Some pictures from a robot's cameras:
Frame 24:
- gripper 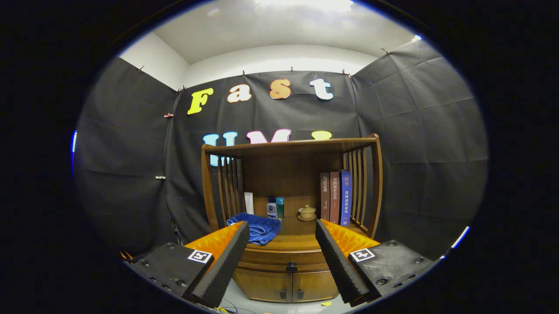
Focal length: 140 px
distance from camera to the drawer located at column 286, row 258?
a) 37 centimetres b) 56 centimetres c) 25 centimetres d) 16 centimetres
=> a) 37 centimetres
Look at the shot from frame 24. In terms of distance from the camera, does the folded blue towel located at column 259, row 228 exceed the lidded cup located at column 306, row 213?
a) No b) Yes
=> a) No
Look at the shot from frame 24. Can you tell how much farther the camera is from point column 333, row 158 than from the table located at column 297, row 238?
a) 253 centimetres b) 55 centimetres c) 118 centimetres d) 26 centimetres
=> d) 26 centimetres
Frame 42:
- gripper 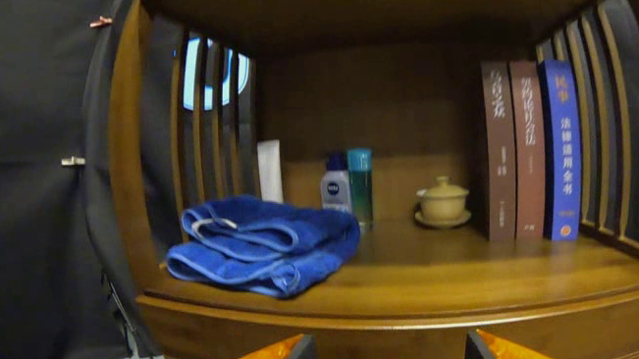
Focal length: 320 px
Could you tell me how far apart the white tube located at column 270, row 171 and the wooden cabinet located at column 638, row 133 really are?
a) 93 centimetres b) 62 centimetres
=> a) 93 centimetres
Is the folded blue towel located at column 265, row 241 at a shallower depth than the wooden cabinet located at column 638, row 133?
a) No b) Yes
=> b) Yes
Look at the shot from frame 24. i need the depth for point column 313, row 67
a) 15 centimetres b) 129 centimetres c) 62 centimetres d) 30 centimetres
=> b) 129 centimetres
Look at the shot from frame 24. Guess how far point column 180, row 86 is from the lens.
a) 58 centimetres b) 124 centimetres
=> b) 124 centimetres
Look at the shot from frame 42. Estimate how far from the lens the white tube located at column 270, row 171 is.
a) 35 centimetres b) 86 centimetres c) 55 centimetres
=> c) 55 centimetres
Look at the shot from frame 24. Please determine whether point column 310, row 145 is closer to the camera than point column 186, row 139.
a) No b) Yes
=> b) Yes
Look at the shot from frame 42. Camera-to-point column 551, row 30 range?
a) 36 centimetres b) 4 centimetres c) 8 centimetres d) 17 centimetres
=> a) 36 centimetres
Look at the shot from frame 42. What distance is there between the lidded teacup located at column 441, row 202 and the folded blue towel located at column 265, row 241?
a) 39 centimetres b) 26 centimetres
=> b) 26 centimetres
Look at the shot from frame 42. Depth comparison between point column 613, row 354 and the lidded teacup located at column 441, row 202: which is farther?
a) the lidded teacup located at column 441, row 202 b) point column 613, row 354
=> a) the lidded teacup located at column 441, row 202
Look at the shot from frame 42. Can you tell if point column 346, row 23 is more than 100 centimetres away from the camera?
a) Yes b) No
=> b) No
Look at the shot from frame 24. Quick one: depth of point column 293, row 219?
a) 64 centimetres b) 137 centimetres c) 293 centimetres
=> a) 64 centimetres
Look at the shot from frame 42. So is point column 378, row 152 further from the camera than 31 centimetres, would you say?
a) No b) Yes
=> b) Yes
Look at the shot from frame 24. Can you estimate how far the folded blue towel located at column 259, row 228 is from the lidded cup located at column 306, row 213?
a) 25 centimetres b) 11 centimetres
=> a) 25 centimetres
